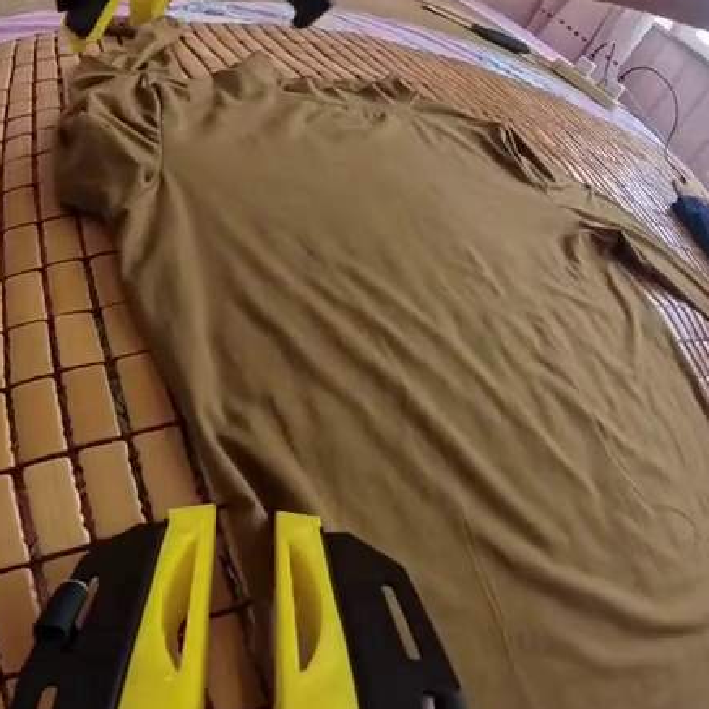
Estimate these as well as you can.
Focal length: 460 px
Which object lies further away from the lens, pixel column 472, row 528 or pixel column 622, row 227?
(1) pixel column 622, row 227
(2) pixel column 472, row 528
Answer:
1
Can you tell how far pixel column 528, row 312 is from the camera?
(1) 30 mm
(2) 311 mm
(3) 143 mm
(4) 66 mm
Answer:
2
Pick the nearer of pixel column 455, row 245 and pixel column 335, row 119.
(1) pixel column 455, row 245
(2) pixel column 335, row 119
Answer:
1
How far off is pixel column 622, row 227 from pixel column 472, row 528?
(1) 475 mm
(2) 896 mm
Answer:
1
